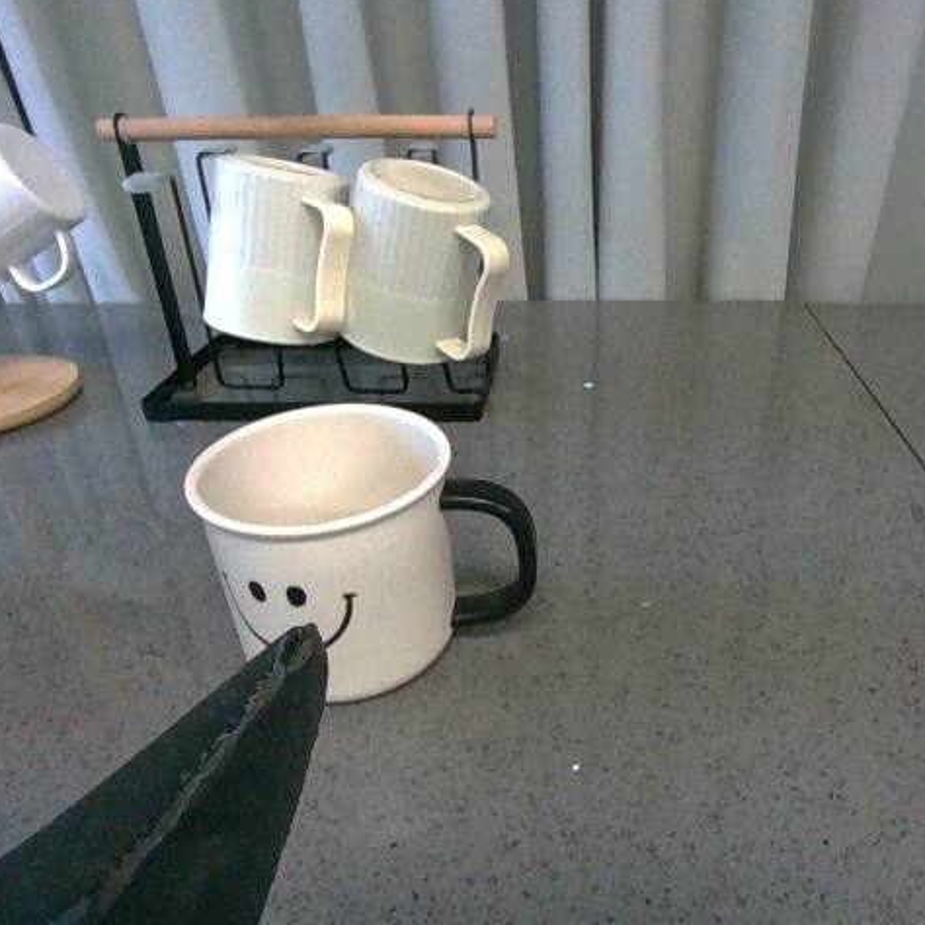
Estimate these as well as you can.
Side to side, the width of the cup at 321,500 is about 109 millimetres.
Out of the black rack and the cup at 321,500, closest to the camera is the cup.
